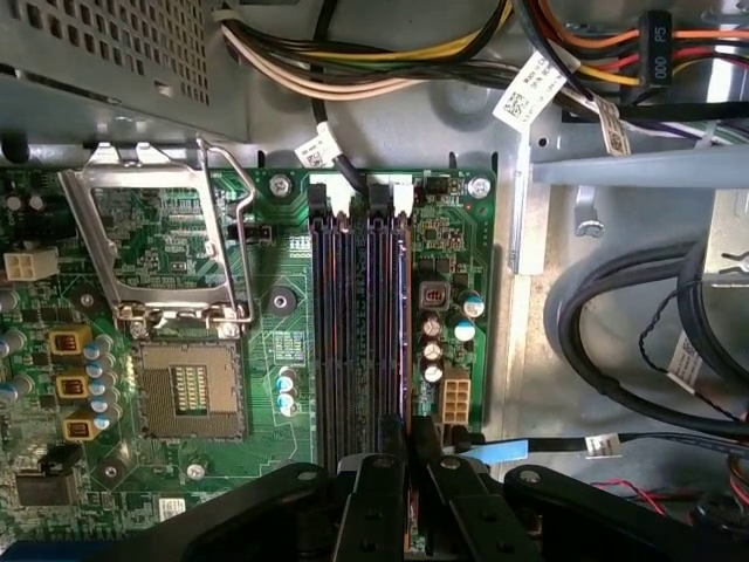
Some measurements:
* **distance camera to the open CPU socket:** 18.4 cm
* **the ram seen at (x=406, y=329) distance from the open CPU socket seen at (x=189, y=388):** 9.1 cm
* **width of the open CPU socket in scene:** 4.1 cm
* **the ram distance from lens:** 16.7 cm
